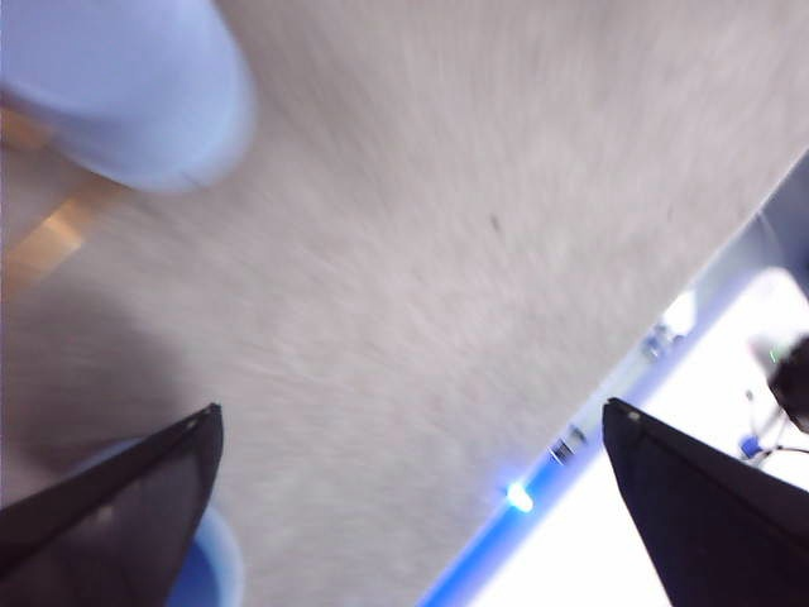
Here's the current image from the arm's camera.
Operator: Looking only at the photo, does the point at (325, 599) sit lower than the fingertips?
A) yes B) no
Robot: A
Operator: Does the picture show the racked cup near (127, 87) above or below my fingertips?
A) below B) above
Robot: B
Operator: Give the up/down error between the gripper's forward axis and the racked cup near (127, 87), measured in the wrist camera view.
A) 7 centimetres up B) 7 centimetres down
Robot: A
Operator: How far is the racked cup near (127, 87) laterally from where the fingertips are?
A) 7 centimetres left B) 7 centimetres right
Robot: A
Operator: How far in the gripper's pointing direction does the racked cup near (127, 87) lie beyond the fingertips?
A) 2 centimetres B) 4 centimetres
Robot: B
